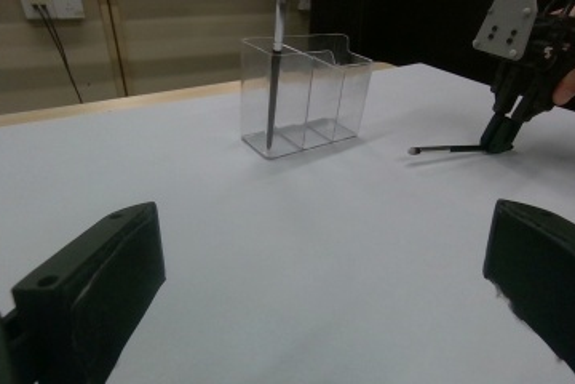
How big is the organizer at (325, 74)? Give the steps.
Real size ~ 13.0 cm
Edges: (241, 96), (364, 96)
Size in the image = 364 - 241 = 123 px
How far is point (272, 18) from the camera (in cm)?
167.6
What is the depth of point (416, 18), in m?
1.263
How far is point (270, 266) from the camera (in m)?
0.230
